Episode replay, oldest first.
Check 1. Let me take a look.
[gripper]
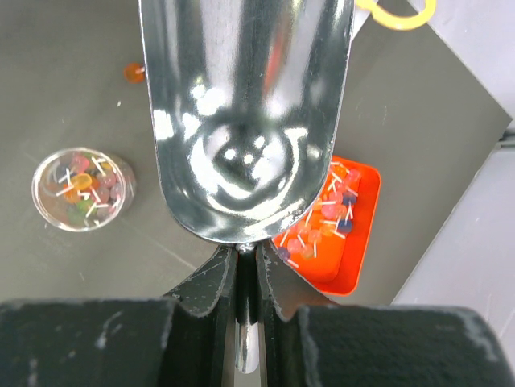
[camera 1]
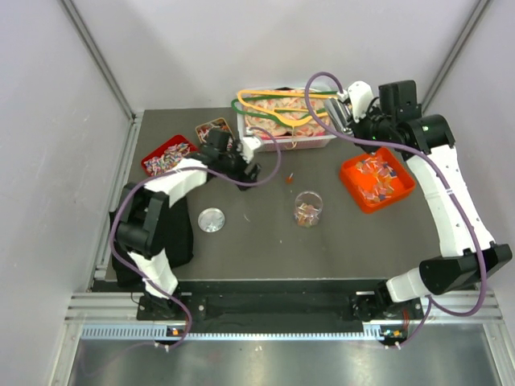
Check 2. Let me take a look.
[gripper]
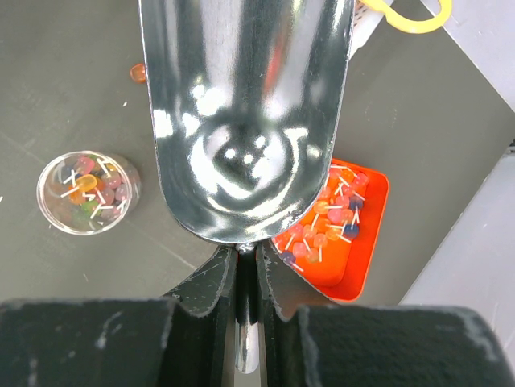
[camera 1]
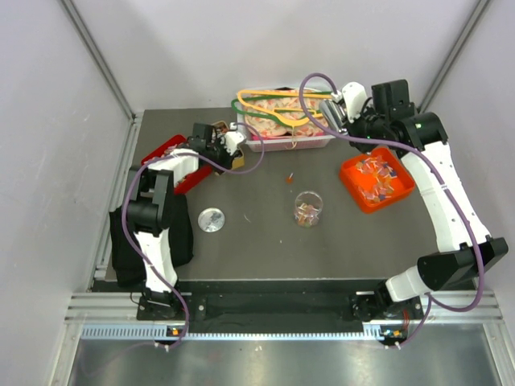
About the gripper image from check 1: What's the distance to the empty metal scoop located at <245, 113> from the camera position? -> 0.112m
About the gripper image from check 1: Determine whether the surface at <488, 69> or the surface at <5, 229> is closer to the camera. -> The surface at <5, 229>
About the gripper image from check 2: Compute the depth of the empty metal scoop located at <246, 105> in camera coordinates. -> 0.112m
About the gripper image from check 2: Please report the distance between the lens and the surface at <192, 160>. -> 0.112m
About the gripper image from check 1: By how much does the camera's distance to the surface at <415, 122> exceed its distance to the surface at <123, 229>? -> 0.094m
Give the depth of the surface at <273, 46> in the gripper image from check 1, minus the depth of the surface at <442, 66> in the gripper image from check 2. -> -0.393m
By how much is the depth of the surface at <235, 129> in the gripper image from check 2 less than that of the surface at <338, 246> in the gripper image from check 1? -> 0.377m
